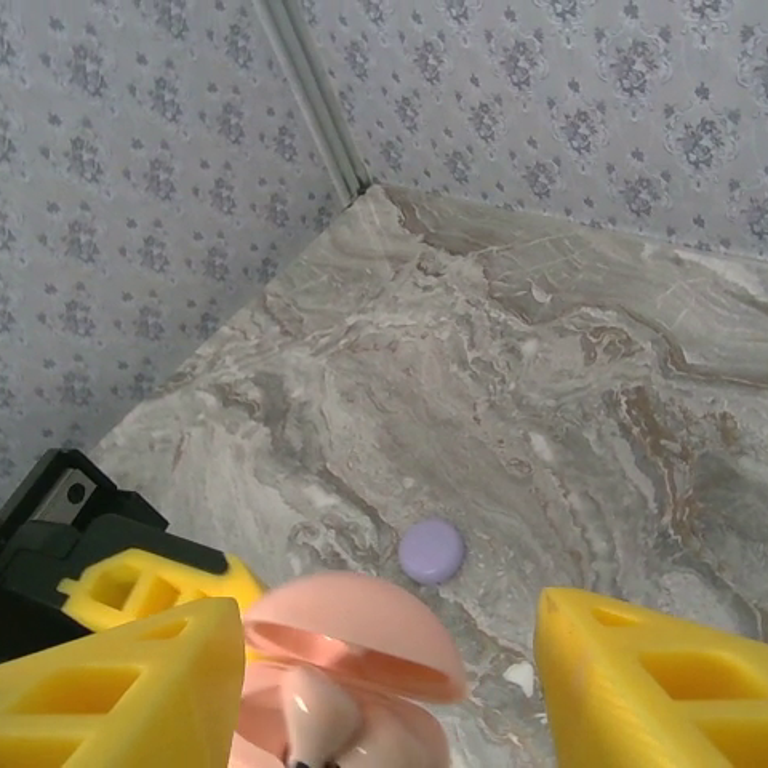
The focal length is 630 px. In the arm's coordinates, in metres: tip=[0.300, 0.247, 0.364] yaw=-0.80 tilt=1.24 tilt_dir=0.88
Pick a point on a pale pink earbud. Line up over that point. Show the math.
Pale pink earbud: at (320, 711)
Going straight down, the gripper lands at: (448, 695)
Error right in the image ≈ -0.024 m
Error up in the image ≈ -0.002 m
Image right, in the arm's axes = (cos(yaw), sin(yaw)) = (cos(-0.80), sin(-0.80)) = (0.697, -0.717)
Image up, in the arm's axes = (-sin(yaw), cos(yaw)) = (0.717, 0.697)
Move = error right × image right + error up × image up = -0.024 × (0.697, -0.717) + (-0.002) × (0.717, 0.697) = (-0.018, 0.016) m
New position = tip + move = (0.300, 0.247) + (-0.018, 0.016) = (0.282, 0.263) m
Distance to move = √((-0.018)² + 0.016²) = 0.024 m
Lined up to begin with (within 0.02 m)? 0.024 ≥ 0.02, so no
